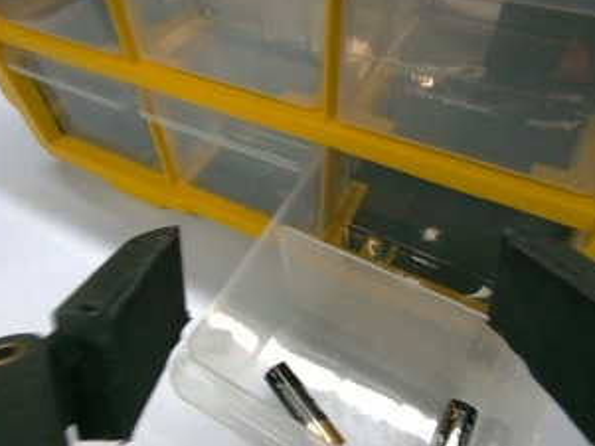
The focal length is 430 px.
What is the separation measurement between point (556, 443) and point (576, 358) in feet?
0.622

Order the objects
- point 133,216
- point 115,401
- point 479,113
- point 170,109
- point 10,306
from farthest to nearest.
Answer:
point 133,216 → point 10,306 → point 170,109 → point 479,113 → point 115,401

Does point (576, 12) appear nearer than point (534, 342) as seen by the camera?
No

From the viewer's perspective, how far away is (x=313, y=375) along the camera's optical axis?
9.55 inches

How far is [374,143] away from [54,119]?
0.910ft

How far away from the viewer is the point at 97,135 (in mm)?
326

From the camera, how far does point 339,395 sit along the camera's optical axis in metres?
0.235

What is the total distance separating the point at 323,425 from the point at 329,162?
0.433 ft

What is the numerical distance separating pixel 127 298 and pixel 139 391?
1.8 centimetres

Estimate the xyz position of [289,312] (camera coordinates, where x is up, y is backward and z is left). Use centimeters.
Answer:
(-5.5, -26.4, 0.5)

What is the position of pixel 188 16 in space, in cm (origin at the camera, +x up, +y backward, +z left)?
(9.9, -20.5, 5.2)

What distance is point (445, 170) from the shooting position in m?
0.184

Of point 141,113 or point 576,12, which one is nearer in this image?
point 576,12

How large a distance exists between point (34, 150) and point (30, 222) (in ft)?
0.293

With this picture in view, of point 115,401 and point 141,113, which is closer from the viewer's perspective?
point 115,401

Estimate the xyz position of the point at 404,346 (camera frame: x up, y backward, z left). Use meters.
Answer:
(-0.066, -0.228, -0.057)

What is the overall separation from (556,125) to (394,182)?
9.0 cm

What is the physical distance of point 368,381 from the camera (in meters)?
0.240

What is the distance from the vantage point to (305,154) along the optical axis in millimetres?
217

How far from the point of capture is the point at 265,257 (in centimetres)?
19.0

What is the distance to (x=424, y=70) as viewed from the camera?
16.3cm

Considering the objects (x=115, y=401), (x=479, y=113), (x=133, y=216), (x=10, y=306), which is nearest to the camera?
(x=115, y=401)

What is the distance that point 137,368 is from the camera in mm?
75
